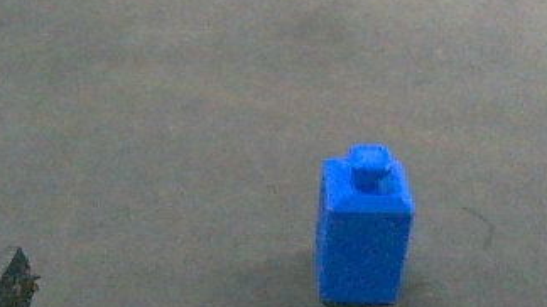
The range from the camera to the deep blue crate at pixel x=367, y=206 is 35.8cm.
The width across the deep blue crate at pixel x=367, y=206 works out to 4.9cm.
